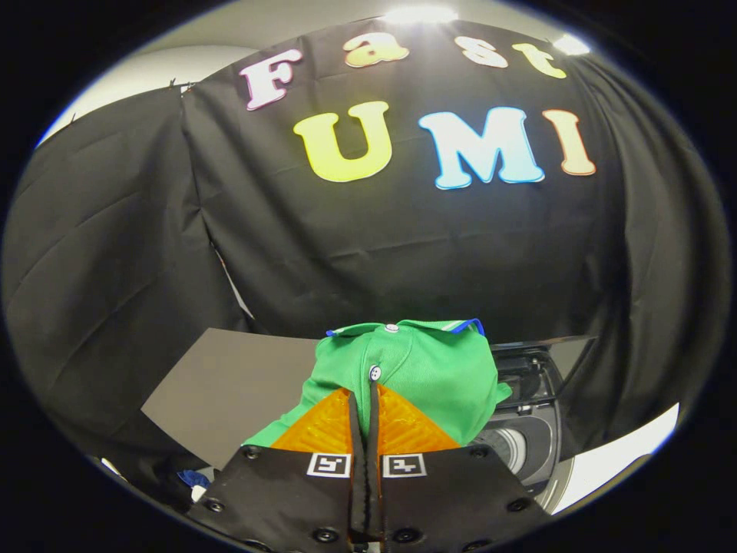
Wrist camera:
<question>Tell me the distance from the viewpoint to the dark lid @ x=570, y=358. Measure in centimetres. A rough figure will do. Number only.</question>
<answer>28</answer>
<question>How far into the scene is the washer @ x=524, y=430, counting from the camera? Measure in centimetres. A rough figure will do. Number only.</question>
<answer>35</answer>
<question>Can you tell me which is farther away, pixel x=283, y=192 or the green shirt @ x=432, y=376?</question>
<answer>pixel x=283, y=192</answer>
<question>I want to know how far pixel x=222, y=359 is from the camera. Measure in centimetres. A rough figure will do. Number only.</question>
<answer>41</answer>
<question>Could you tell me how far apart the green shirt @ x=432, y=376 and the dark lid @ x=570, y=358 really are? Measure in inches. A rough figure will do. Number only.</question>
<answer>13</answer>
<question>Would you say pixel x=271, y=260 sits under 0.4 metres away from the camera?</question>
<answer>no</answer>
